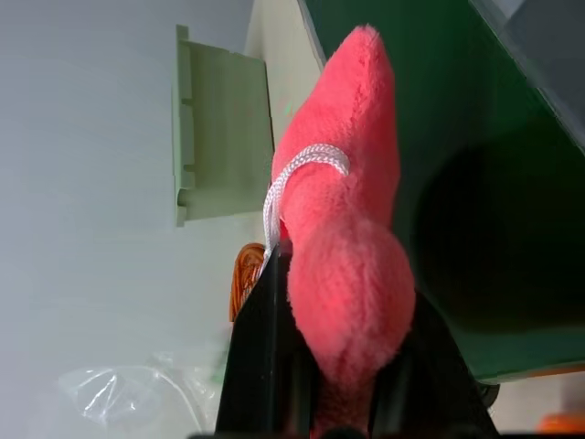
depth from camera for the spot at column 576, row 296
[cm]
Estimated at 8.3 cm.
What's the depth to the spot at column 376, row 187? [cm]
Depth: 7.8 cm.
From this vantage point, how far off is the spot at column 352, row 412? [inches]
I'd say 2.5 in.
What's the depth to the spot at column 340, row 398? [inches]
That's 2.4 in.
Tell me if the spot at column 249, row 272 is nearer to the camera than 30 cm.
No.
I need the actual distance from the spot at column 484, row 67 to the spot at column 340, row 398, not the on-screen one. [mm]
It's about 101 mm.
